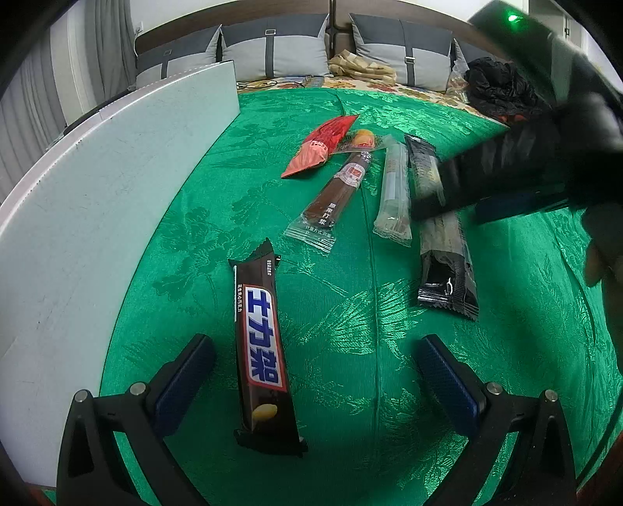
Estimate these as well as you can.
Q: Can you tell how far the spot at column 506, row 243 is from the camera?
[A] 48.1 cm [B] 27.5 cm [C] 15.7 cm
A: C
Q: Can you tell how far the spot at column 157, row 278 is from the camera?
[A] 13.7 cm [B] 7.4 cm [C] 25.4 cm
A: A
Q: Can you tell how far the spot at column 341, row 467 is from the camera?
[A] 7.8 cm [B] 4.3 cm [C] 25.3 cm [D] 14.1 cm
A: A
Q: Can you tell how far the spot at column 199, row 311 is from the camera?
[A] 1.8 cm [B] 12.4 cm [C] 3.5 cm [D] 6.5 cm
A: B
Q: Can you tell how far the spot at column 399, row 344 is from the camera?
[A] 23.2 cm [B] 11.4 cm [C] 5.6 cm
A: B
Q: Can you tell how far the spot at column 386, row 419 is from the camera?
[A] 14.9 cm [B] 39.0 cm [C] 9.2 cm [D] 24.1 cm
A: C
